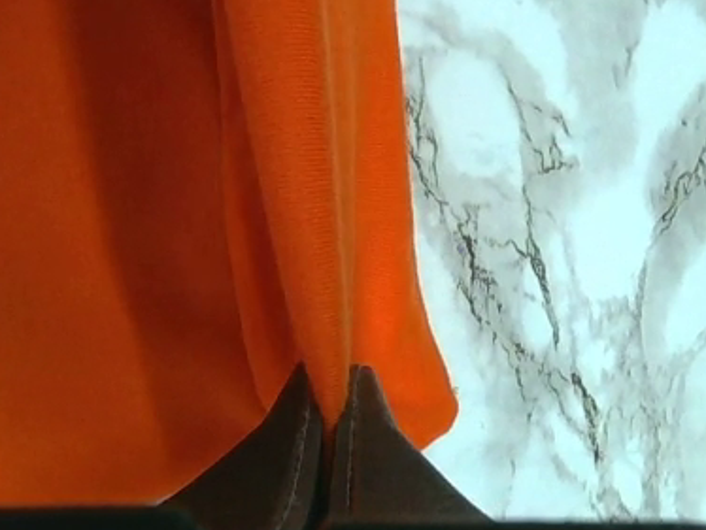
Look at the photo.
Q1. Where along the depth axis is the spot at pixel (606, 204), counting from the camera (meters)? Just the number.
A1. 0.217

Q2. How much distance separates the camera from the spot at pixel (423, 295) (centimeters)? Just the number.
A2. 19.5

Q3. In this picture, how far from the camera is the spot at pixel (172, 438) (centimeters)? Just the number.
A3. 16.9

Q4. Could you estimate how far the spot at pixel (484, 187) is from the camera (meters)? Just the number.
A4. 0.201

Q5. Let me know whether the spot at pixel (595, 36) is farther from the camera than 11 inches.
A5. no

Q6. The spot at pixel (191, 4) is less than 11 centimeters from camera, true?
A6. no

